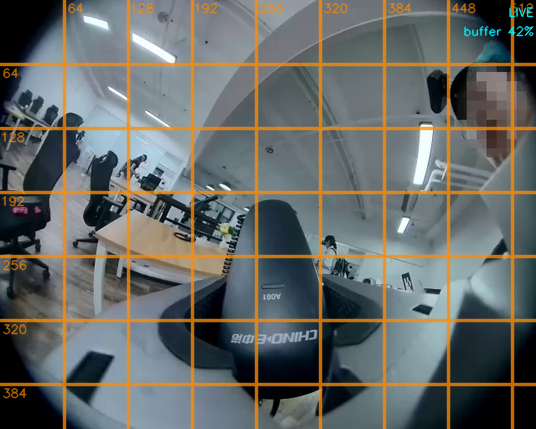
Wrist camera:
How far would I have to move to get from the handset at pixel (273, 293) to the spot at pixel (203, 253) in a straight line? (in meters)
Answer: 1.06 metres
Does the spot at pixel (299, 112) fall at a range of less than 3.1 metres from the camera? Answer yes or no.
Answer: Yes
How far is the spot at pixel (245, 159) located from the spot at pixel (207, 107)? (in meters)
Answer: 2.05 metres
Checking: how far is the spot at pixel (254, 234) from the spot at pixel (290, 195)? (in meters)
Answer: 5.15 metres
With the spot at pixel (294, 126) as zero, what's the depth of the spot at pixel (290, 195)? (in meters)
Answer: 2.74 metres
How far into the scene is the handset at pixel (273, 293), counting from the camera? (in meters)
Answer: 0.08 metres
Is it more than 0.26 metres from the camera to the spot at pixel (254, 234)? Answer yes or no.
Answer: No
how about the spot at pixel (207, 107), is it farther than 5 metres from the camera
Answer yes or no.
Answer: No
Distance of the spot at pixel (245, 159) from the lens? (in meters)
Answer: 4.15 metres
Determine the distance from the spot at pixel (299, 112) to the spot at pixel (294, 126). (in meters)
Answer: 0.36 metres
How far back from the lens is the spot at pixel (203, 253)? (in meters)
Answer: 0.94 metres
